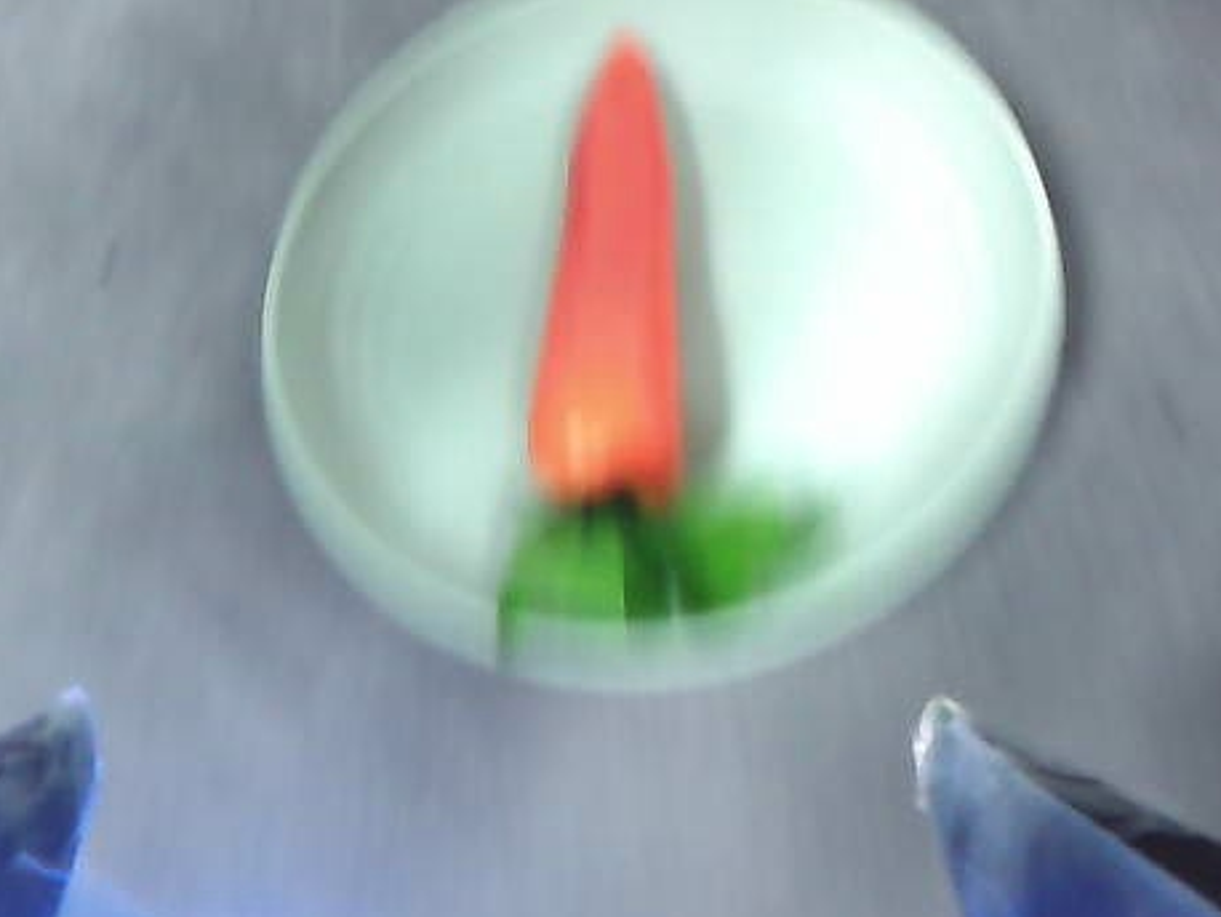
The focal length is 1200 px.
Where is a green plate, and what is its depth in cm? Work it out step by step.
Location: (873, 299)
Edge pixels: (265, 317), (1062, 317)
Span in pixels = 1062 − 265 = 797 px
Real span ≈ 20.1 cm
Distance = focal length × real span / span in pixels = 1200 × 20.1 / 797 = 30.3 cm
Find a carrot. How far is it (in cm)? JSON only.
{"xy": [606, 393], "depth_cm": 28.1}
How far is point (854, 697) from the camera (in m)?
0.289
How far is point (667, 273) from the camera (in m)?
0.304
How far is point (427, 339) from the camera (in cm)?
34.1
